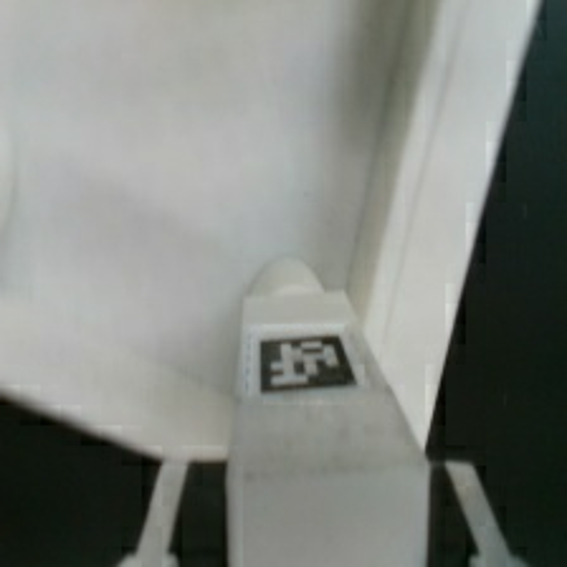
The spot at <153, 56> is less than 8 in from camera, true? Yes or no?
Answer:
yes
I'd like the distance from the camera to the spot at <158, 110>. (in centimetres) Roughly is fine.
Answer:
14 cm
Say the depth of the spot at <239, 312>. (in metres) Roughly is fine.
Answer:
0.15 m
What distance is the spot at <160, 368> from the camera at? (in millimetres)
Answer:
144 mm
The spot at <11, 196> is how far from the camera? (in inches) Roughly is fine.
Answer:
5 in
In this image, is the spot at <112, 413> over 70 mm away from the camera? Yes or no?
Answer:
yes
